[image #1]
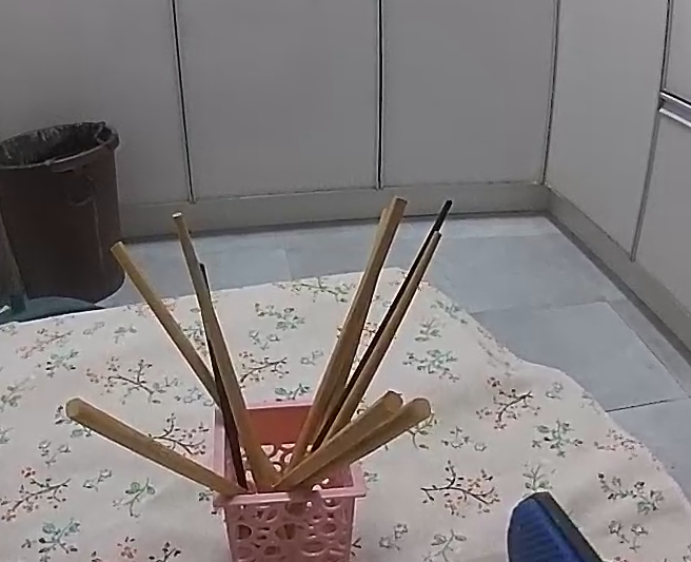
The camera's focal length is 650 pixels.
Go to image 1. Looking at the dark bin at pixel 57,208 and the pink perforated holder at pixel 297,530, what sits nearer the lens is the pink perforated holder.
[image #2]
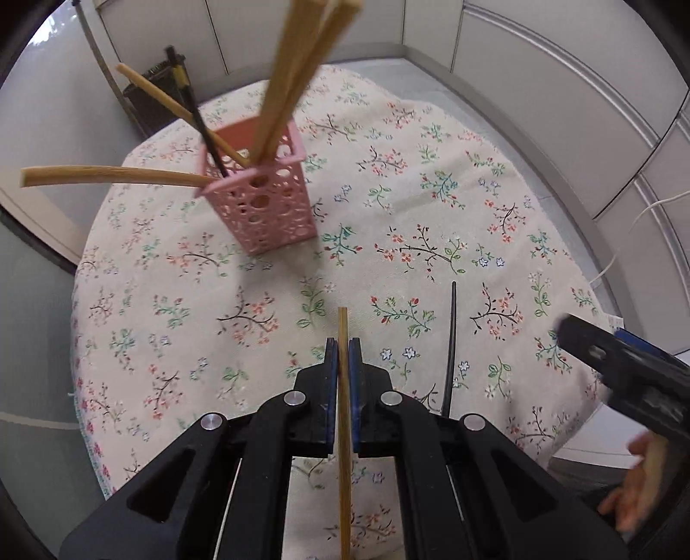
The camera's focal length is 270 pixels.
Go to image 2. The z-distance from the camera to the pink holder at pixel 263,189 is 167 millimeters.
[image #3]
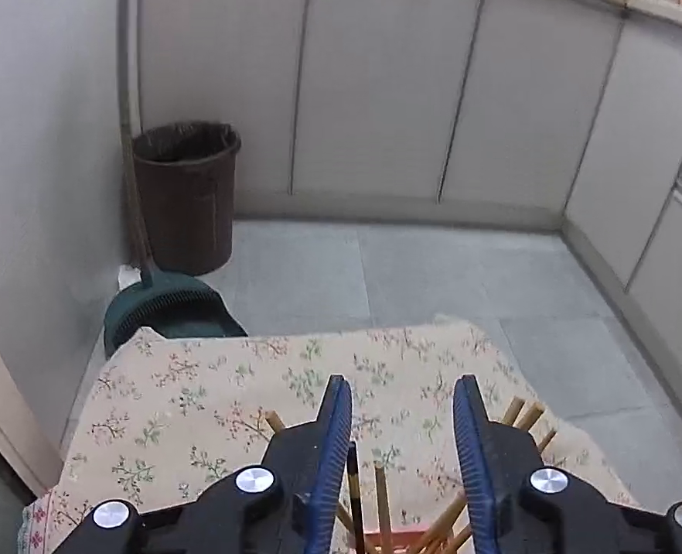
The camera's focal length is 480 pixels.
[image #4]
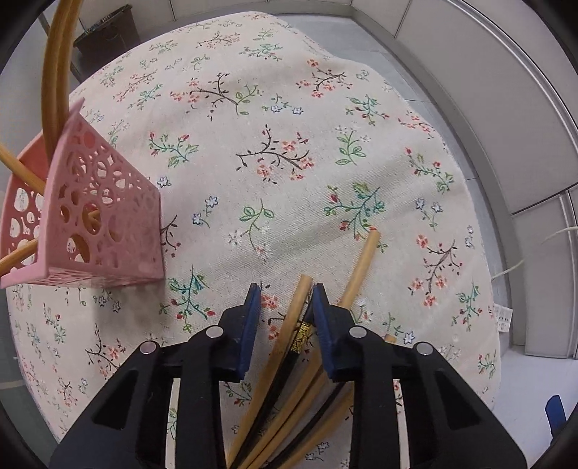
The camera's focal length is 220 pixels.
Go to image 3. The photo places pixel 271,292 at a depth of 1078 millimeters.
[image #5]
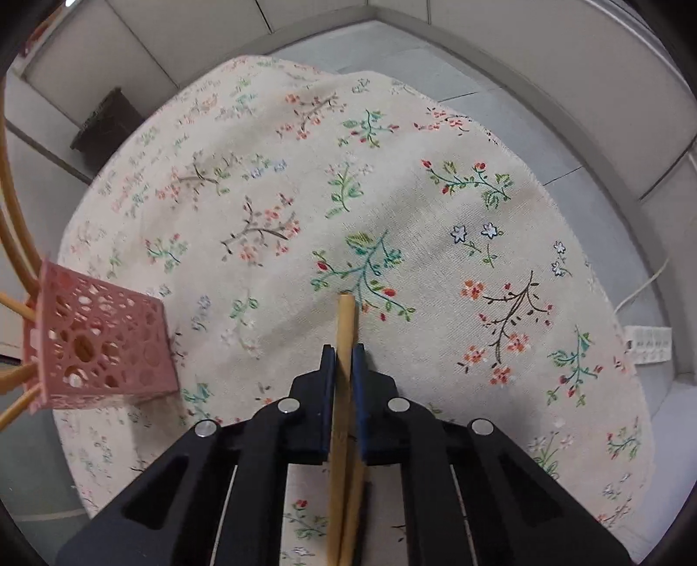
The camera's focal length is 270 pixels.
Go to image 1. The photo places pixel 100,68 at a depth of 1164 millimeters.
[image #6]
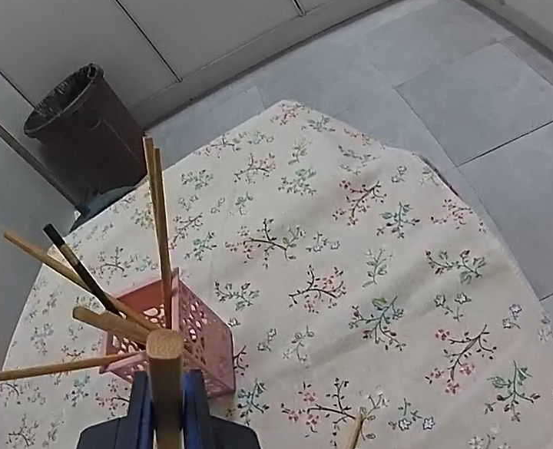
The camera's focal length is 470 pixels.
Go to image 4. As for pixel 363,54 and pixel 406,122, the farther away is pixel 363,54.
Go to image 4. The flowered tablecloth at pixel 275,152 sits 155 millimeters from the camera.
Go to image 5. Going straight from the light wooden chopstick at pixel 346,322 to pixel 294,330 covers 28 millimeters.
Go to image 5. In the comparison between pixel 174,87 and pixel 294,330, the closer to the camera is pixel 294,330.
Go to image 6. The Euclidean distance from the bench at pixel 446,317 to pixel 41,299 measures 533 millimeters.
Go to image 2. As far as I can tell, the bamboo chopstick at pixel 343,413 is 113 millimeters from the camera.
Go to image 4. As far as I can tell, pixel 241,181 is 149 millimeters from the camera.
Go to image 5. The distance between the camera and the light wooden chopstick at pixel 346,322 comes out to 126 millimeters.
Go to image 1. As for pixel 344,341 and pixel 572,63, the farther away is pixel 572,63.
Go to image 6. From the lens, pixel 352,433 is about 326 millimeters away.
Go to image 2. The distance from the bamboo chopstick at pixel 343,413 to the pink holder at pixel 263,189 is 146 millimeters.
